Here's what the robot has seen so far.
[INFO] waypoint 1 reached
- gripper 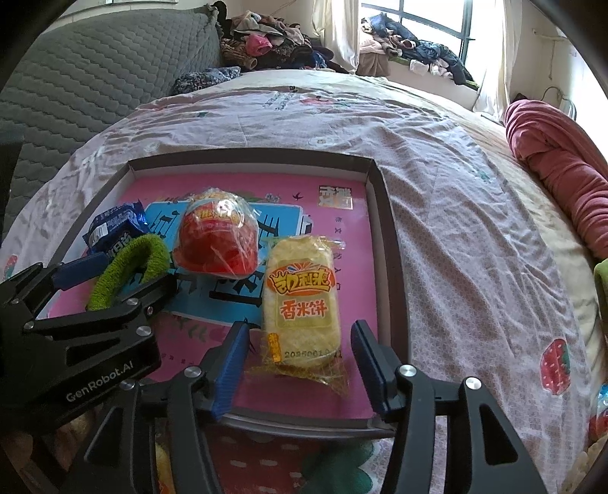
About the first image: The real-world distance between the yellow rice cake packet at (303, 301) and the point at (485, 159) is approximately 0.45 m.
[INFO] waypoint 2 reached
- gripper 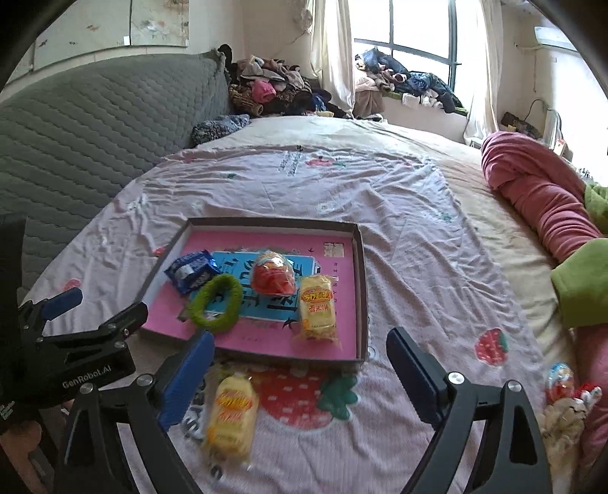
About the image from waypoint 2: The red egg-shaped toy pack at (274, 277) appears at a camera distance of 0.27 m.
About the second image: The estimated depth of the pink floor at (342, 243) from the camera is 0.37 m.
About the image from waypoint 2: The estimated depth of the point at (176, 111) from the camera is 0.83 m.
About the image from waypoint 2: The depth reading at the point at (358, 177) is 0.54 m.
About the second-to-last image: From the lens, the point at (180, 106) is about 0.44 m away.
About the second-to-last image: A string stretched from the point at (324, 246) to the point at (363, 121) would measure 0.31 m.
